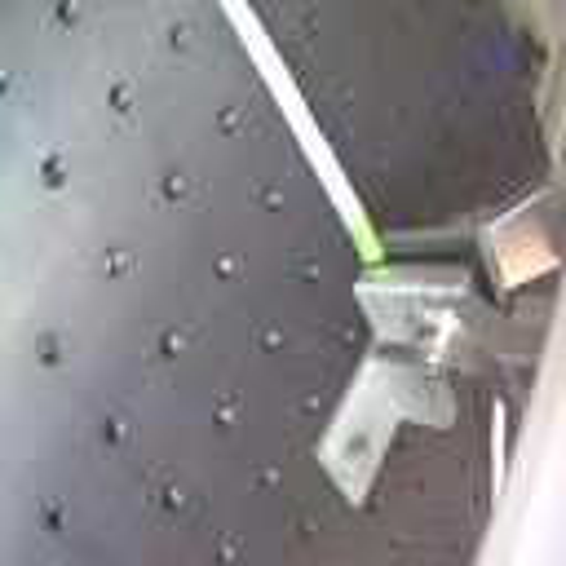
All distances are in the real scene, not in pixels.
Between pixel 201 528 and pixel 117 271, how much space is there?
6.4cm

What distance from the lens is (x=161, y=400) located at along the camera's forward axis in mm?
129

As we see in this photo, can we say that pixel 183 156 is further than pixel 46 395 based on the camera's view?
Yes

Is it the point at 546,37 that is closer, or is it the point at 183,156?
the point at 183,156

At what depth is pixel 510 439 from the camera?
25.4 centimetres

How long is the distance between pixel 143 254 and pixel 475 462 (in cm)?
19.3

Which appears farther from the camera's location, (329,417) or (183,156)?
(329,417)

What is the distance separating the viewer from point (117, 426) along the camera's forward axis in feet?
0.411

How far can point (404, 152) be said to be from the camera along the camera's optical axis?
0.192 metres

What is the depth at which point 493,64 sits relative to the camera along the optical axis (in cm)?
24.5

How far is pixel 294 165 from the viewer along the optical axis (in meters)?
0.157

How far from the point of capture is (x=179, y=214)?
13.3 cm

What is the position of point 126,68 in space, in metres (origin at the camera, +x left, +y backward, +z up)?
(0.044, -0.123, 0.046)

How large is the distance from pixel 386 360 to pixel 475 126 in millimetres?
124

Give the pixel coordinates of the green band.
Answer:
(364, 236)

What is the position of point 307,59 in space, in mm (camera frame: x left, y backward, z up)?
(-10, -161, 61)

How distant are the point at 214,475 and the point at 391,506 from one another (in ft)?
0.290

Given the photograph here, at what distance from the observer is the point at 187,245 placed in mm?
134
